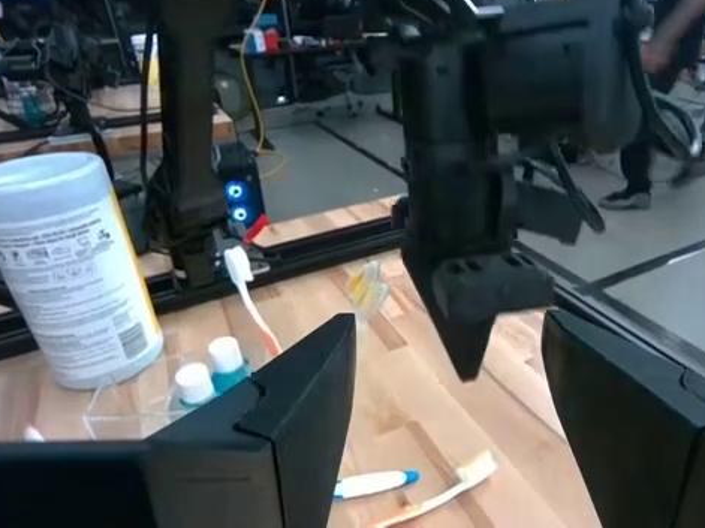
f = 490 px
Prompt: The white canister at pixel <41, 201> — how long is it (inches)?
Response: 8.9 inches or so.

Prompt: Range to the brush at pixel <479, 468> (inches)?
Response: Maybe 15.2 inches.

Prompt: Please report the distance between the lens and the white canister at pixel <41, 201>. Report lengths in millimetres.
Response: About 396 millimetres from the camera.

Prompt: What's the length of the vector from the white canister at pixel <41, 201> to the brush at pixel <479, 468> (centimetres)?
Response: 41.8 centimetres

